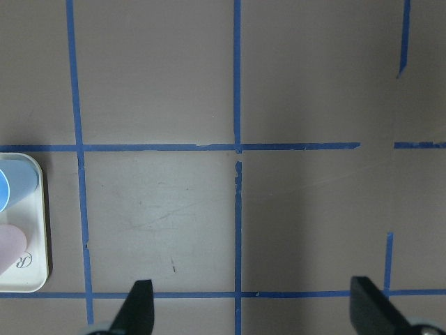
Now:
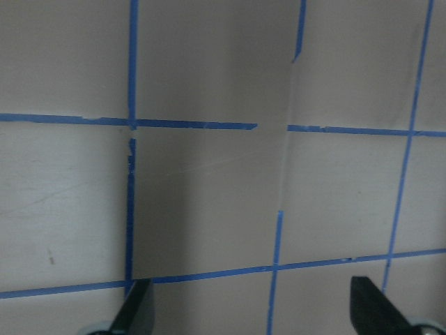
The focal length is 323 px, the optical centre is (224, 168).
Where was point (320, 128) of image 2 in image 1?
[433, 144]
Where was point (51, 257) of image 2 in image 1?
[172, 265]
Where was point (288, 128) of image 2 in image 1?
[395, 146]
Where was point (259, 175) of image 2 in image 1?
[365, 194]
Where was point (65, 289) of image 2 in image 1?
[184, 295]
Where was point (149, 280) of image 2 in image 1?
[255, 294]
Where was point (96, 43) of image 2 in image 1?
[208, 81]
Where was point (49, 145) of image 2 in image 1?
[172, 170]
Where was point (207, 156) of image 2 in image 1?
[309, 176]
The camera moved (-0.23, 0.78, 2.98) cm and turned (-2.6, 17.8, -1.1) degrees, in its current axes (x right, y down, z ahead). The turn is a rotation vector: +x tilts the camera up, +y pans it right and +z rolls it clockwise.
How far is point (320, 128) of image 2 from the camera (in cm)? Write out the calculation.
In image 1: (433, 144)
Lens distortion: small
Corrected for the turn = (433, 144) rotated by (2.6, -17.8, 1.1) degrees = (312, 136)
Shift in x = 312 - 320 = -8 px, too small to triangulate
Depth by eye ≈ 55.8 cm
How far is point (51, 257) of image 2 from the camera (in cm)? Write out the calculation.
In image 1: (172, 265)
Lens distortion: small
Corrected for the turn = (172, 265) rotated by (2.6, -17.8, 1.1) degrees = (59, 256)
Shift in x = 59 - 51 = 8 px, too small to triangulate
Depth by eye ≈ 44.3 cm
